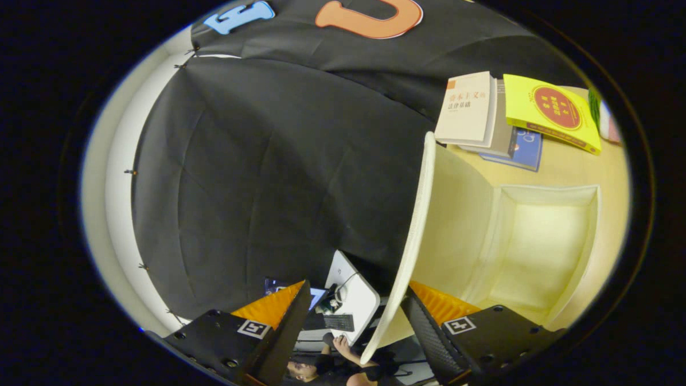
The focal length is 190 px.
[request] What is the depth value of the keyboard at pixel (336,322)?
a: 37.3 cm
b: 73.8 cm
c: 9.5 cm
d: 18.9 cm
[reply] b
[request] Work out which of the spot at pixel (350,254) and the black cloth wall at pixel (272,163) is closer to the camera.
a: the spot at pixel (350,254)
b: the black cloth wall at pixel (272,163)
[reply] b
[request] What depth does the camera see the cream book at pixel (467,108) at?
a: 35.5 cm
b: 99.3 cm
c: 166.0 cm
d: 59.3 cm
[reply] a
